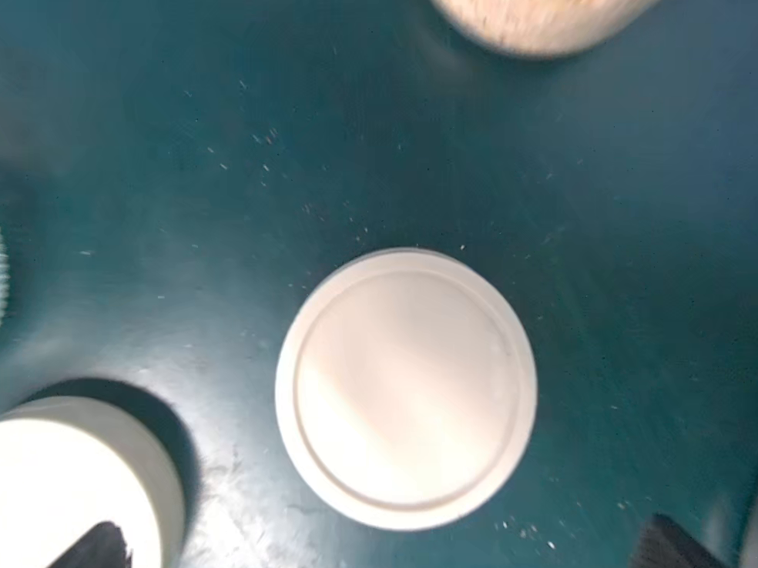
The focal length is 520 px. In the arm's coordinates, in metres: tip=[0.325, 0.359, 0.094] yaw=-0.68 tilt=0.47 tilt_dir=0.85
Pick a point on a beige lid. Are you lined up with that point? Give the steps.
Beige lid: pixel (404, 385)
Going straight down, the gripper lands at: (367, 432)
Error right in the image ≈ 0.012 m
Error up in the image ≈ 0.014 m
Image right, in the arm's axes = (cos(yaw), sin(yaw)) = (cos(-0.68), sin(-0.68)) = (0.778, -0.629)
Image up, in the arm's axes = (-sin(yaw), cos(yaw)) = (0.629, 0.778)
Move = error right × image right + error up × image up = 0.012 × (0.778, -0.629) + 0.014 × (0.629, 0.778) = (0.018, 0.003) m
Goal = tip + move = (0.325, 0.359) + (0.018, 0.003) = (0.343, 0.362) m
Length of the move = √(0.018² + 0.003²) = 0.018 m
Lined up (within 0.02 m)? 0.018 < 0.02, so yes
